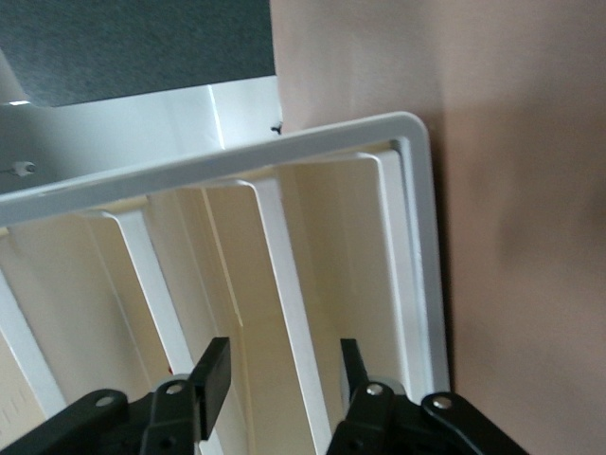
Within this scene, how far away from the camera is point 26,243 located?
185mm

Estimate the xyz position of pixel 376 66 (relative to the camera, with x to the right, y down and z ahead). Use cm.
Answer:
(4.8, -11.1, 24.7)

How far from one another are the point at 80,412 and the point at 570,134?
17.3cm

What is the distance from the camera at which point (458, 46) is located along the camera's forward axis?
0.541 ft

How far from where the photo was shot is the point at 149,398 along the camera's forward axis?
0.392 feet

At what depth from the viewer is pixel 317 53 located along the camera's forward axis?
366mm

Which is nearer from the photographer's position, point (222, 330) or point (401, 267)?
point (401, 267)

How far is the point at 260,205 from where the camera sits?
181mm

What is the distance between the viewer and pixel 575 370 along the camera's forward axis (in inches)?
5.48

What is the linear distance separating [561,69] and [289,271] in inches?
5.51

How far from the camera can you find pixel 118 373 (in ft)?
0.84

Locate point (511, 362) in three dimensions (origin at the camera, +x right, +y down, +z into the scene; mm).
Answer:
(99, 63, 175)

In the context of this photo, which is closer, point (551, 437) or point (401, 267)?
point (551, 437)

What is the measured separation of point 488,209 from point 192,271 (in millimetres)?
194

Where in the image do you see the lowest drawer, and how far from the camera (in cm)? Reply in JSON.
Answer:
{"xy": [390, 246], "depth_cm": 21.1}

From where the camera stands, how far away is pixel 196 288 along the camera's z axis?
0.866 feet

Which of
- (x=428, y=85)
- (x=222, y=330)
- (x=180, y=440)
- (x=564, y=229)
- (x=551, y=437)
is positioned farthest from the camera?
(x=222, y=330)

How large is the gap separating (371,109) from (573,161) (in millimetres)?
168
